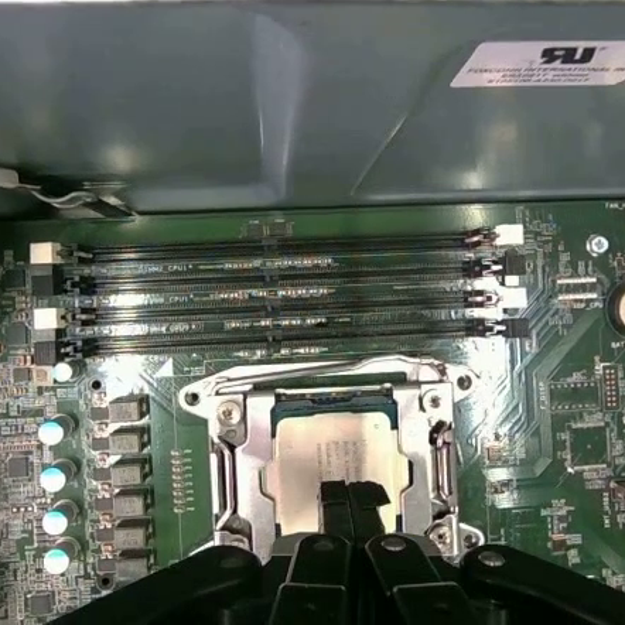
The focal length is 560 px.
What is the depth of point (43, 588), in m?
0.186
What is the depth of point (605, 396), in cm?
20.2
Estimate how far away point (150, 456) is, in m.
0.189
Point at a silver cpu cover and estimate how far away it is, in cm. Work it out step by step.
Pixel: (270, 461)
Edge pixels: (211, 466), (455, 455)
Apparent span = √((455 − 211)² + (466 − 455)²) = 244 px
True span ≈ 8.2 cm
Distance = focal length × true span / apparent span = 560 × 8.2 / 244 = 18.8 cm
